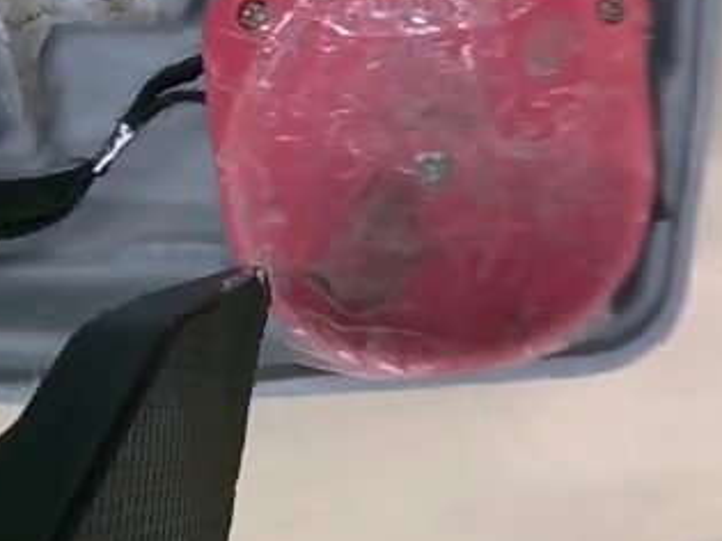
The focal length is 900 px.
camera to pixel (x=489, y=195) distance pls
Tell me briefly.
Answer: Somewhere near 12.2cm.
camera to pixel (x=67, y=413) distance pls
Tell me briefly.
Answer: Somewhere near 7.1cm.
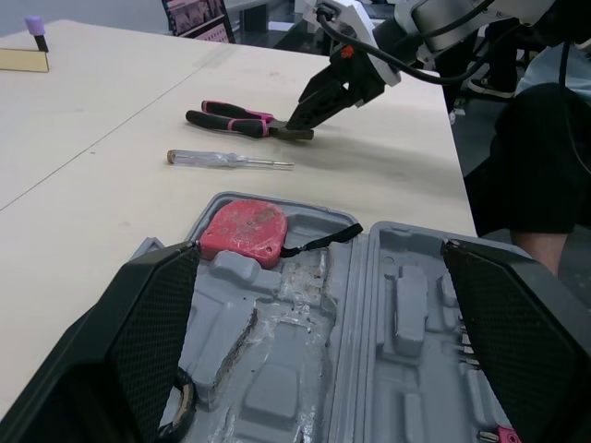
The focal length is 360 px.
camera to pixel (x=117, y=322) distance pls
Tell me briefly.
Answer: Somewhere near 6.0cm.
camera to pixel (x=178, y=123) distance pls
Tell me briefly.
Answer: Somewhere near 45.2cm.
